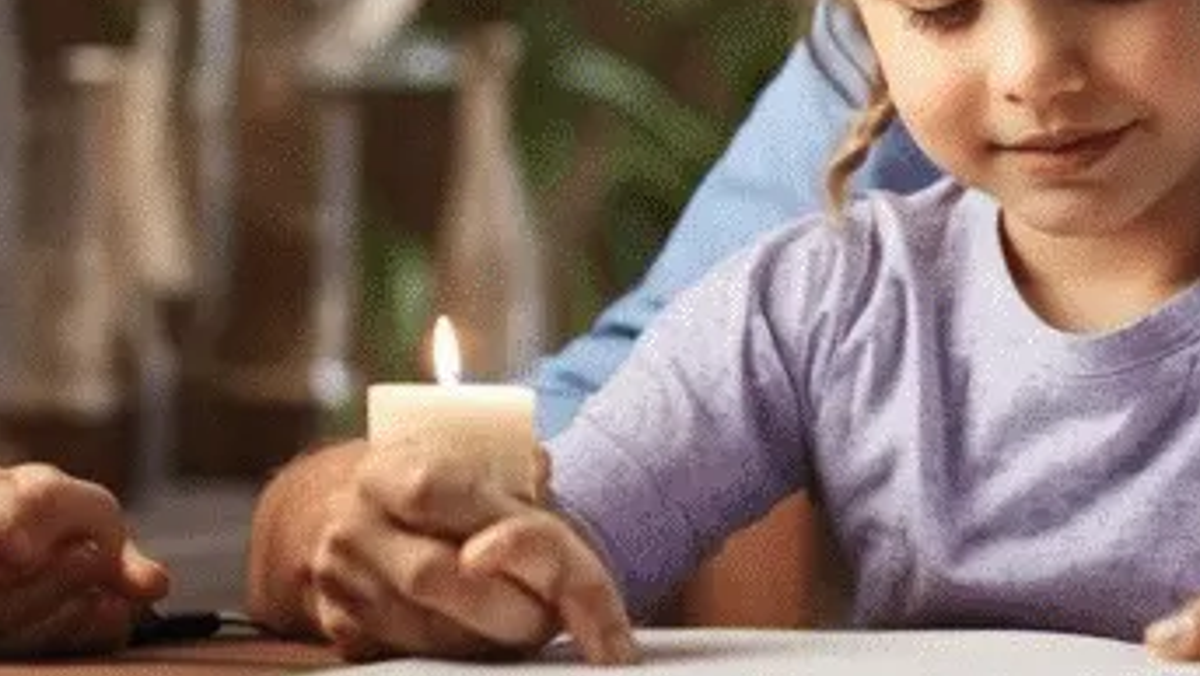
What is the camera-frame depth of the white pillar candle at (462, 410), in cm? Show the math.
Opposite edges: (453, 319), (453, 478)
Real span parallel to the image plane ≈ 5.4 cm
Span in pixels = 478 - 319 = 159 px
Focal length ≈ 4370 px
Distance = focal length · real span / span in pixels = 4370 · 5.4 / 159 = 148.4 cm
